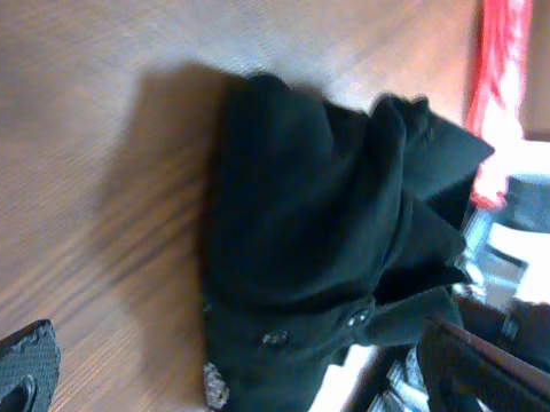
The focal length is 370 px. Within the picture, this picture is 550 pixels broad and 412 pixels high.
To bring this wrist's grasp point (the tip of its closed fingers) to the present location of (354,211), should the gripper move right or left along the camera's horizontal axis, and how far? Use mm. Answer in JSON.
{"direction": "right", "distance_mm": 43}

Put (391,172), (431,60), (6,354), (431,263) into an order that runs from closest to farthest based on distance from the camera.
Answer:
(6,354) → (391,172) → (431,263) → (431,60)

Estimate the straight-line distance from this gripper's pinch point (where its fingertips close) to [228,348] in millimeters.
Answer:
91

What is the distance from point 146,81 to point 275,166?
64 millimetres

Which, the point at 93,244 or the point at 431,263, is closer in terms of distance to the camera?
the point at 93,244

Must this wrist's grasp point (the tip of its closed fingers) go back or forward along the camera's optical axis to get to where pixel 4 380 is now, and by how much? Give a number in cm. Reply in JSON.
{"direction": "back", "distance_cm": 2.5}

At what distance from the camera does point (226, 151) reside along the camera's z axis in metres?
0.167

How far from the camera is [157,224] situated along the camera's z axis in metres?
0.168

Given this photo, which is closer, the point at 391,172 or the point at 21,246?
the point at 21,246

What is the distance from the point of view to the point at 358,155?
0.566 feet

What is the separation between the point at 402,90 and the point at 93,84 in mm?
273

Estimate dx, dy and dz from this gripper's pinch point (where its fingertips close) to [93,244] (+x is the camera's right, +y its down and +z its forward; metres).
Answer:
(-0.065, -0.018, 0.051)

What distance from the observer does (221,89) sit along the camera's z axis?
0.591 feet

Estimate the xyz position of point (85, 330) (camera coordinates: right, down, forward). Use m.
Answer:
(-0.080, 0.053, 0.150)

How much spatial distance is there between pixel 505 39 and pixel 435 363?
19.46 inches

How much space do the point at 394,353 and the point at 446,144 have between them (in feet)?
1.028

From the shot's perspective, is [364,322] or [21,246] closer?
[21,246]

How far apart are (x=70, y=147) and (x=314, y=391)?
174mm

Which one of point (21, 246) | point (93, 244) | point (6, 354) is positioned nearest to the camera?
point (6, 354)

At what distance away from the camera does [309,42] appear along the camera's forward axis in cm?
22.3

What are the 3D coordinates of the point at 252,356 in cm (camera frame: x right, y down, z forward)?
(-1.1, 7.1, 17.4)

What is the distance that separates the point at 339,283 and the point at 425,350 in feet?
0.217

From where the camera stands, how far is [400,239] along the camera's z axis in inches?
7.16

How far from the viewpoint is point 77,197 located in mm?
137

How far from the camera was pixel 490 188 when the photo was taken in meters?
0.561

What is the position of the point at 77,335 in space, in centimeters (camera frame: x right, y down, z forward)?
(-8.3, 5.5, 14.8)

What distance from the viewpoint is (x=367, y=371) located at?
41.8 cm
